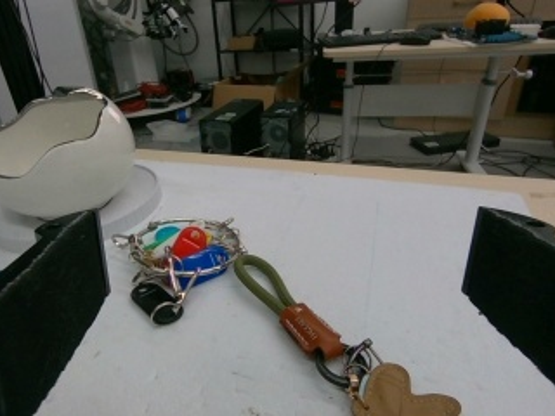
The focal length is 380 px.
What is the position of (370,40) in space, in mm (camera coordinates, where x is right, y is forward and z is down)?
(330, 1381, -601)

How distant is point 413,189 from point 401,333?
0.195 meters

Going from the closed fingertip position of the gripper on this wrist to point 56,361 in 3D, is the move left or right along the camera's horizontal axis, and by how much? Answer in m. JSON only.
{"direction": "left", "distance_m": 0.040}

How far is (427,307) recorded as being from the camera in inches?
9.73

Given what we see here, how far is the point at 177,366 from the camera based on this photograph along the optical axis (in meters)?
0.209

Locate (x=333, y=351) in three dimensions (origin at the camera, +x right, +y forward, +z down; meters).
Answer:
(0.030, 0.207, 0.077)

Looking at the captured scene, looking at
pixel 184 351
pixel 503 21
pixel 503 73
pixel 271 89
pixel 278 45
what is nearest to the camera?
pixel 184 351

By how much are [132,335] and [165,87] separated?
2.890m

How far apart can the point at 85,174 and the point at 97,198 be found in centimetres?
3.1

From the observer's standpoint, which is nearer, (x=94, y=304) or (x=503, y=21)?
(x=94, y=304)

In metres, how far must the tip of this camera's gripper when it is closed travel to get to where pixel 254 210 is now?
0.249

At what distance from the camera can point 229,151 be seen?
5.512 feet

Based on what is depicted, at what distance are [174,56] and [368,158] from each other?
2189 mm

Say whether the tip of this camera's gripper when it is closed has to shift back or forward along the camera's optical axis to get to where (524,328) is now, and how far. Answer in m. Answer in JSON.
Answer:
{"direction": "back", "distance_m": 0.032}

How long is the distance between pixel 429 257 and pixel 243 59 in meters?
3.131

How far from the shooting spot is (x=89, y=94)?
332mm

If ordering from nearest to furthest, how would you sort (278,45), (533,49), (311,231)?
(311,231) < (533,49) < (278,45)

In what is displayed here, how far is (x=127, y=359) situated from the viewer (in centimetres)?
21.3

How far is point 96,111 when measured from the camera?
1.118 feet

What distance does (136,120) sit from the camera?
9.285 feet

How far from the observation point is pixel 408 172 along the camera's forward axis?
0.473 m

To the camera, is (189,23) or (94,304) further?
(189,23)

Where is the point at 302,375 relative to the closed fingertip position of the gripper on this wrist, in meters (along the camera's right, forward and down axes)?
(0.014, 0.092, 0.084)

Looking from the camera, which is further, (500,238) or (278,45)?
(278,45)

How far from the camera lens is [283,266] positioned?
28.7 cm

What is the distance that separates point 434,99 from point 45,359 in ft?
6.374

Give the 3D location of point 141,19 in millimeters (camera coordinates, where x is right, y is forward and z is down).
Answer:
(-1016, 2718, -1406)
